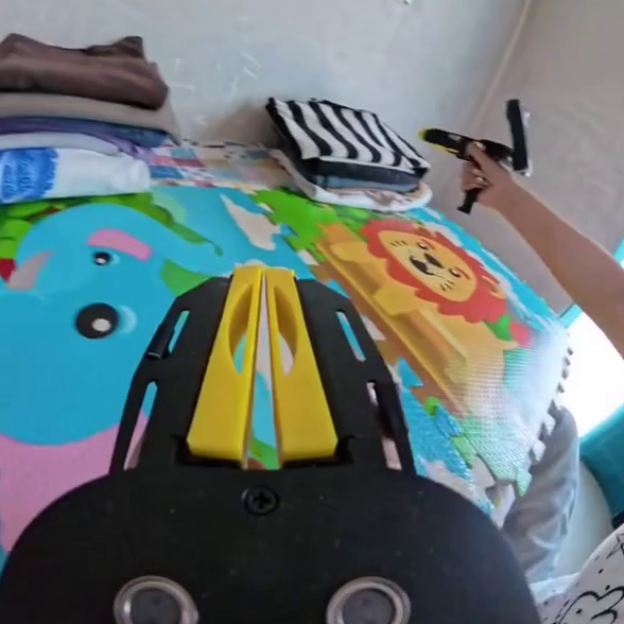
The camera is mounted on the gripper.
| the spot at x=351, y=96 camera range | 0.959 metres |
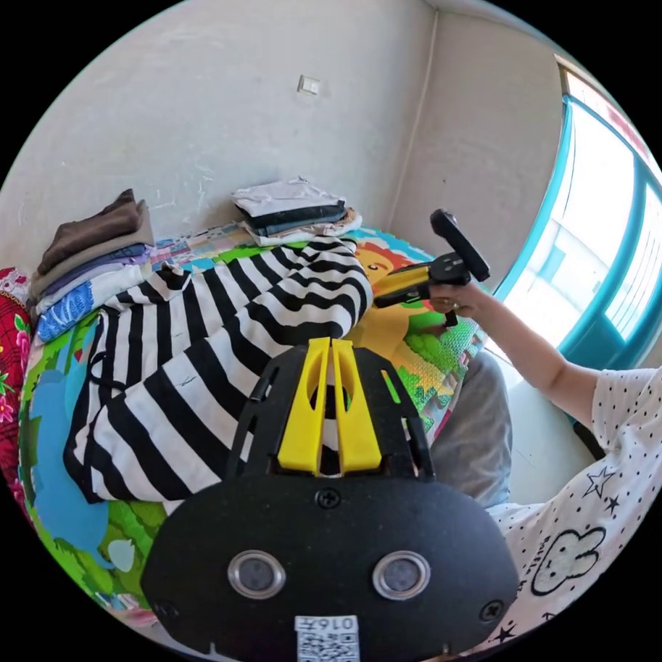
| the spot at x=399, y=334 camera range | 0.417 metres |
